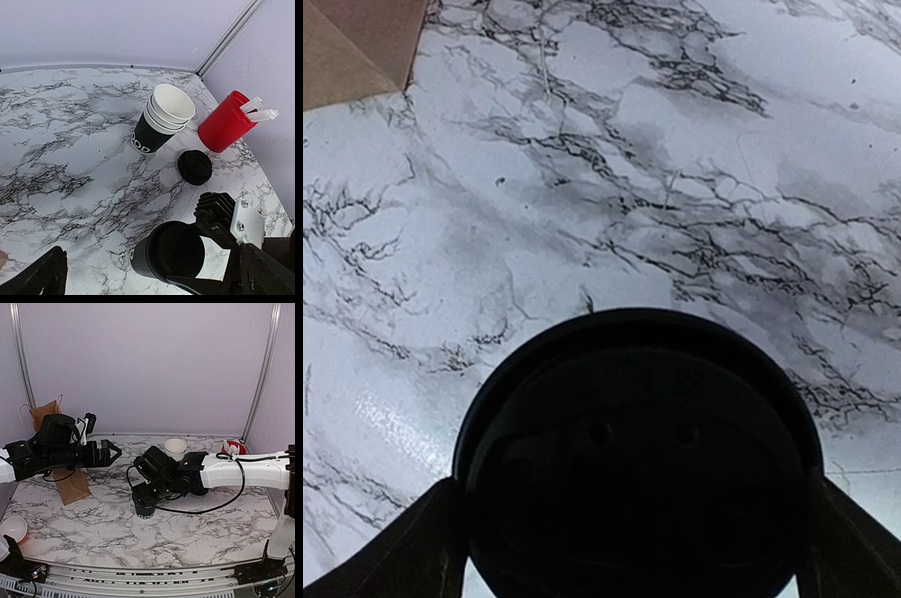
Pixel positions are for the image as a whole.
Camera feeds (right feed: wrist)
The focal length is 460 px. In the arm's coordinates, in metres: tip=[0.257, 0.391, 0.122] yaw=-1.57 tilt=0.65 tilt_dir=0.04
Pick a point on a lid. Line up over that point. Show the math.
Lid: at (636, 457)
Where the gripper would land: (629, 506)
Error right in the picture ≈ 0.002 m
Error up in the picture ≈ 0.014 m
Picture right, in the arm's axes = (cos(yaw), sin(yaw)) = (cos(-1.57), sin(-1.57)) = (0.001, -1.000)
Picture up, in the arm's axes = (-sin(yaw), cos(yaw)) = (1.000, 0.001)
Move = error right * picture right + error up * picture up = 0.002 * (0.001, -1.000) + 0.014 * (1.000, 0.001) = (0.014, -0.002) m
Target = tip + move = (0.257, 0.391) + (0.014, -0.002) = (0.271, 0.389) m
Distance to move = sqrt(0.014^2 + (-0.002)^2) = 0.014 m
Lined up already (within 0.02 m)? 0.014 < 0.02, so yes
